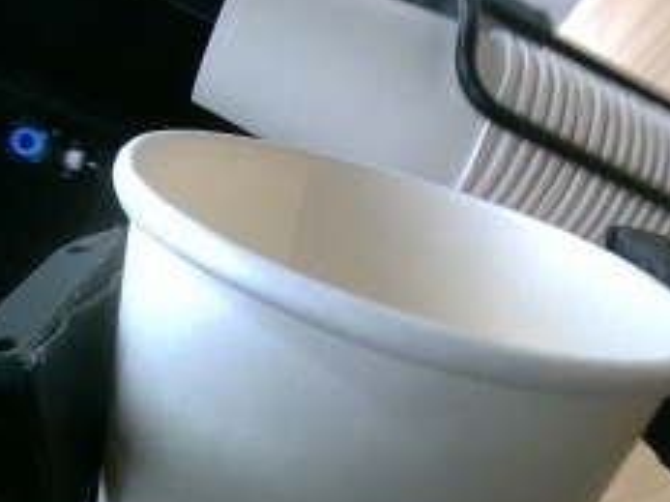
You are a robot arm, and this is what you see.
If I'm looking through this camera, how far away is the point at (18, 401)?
Roughly 6.3 cm
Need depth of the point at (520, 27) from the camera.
Roughly 21.7 cm
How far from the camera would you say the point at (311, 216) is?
Roughly 10.0 cm
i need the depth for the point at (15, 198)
Roughly 137.4 cm
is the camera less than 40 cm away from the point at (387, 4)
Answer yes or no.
Yes
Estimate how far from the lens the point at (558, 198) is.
Roughly 20.1 cm
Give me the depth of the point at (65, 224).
Roughly 139.4 cm
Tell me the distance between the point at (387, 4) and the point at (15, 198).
Roughly 138.2 cm
